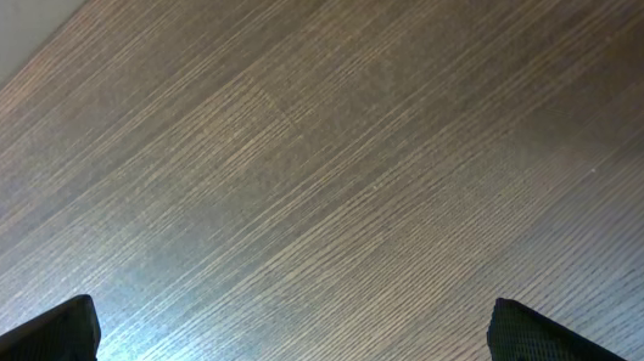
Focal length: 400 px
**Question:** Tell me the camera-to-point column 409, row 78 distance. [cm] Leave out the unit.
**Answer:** 26.9

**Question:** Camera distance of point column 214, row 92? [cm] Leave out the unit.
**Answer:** 28.3

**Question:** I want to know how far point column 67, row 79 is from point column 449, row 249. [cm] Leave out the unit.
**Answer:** 31.1

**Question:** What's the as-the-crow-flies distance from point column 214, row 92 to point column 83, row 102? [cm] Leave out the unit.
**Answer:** 10.8

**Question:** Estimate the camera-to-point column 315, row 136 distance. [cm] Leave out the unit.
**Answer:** 27.3

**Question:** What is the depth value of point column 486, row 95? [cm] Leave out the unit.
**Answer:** 26.3

